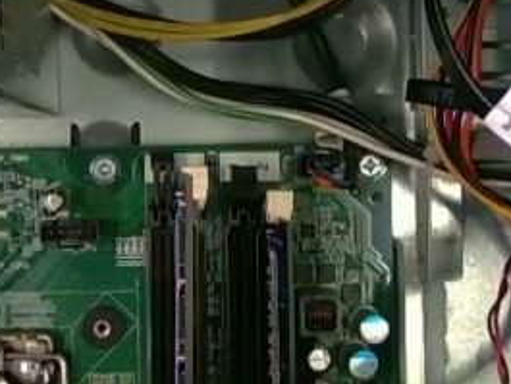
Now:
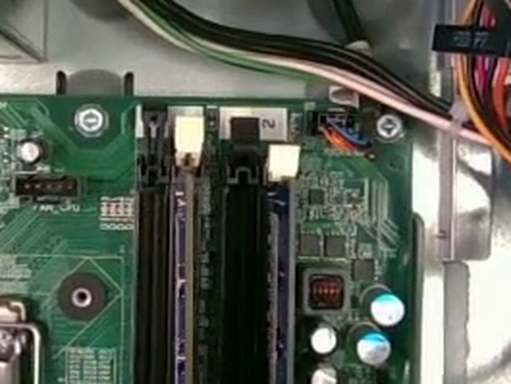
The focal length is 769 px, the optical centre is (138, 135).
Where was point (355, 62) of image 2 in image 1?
[338, 110]
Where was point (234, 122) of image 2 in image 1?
[234, 169]
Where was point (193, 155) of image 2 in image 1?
[199, 200]
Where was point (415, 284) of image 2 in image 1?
[398, 304]
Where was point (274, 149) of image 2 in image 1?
[271, 194]
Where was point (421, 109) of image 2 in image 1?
[397, 151]
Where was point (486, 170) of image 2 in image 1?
[457, 199]
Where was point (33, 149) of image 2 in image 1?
[56, 200]
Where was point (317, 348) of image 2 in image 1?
[314, 366]
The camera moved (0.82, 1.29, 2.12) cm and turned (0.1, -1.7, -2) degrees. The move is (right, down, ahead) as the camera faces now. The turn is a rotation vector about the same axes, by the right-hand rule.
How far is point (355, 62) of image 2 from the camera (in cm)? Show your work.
Same point in image 1: (338, 110)
Lens distortion: small
Without the rotation = (338, 110) rotated by (-0.1, 1.7, 2) degrees = (363, 119)
Shift in y = 119 - 62 = 57 px
Pixels from centre = 119 - 135 = -16 px
Depth = (focal length * move down - pixels from centre * move ahead) / shift = (769 * 1.29 - (-16) * 2.12) / 57 = (992.01 - (-33.92)) / 57 = 1025.93 / 57 = 18.0 cm
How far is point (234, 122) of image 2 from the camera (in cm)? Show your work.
Same point in image 1: (234, 169)
Lens distortion: small
Without the rotation = (234, 169) rotated by (-0.1, 1.7, 2) degrees = (256, 174)
Shift in y = 174 - 122 = 52 px
Pixels from centre = 174 - 135 = 39 px
Depth = (focal length * move down - pixels from centre * move ahead) / shift = (769 * 1.29 - 39 * 2.12) / 52 = (992.01 - 82.68) / 52 = 909.33 / 52 = 17.5 cm
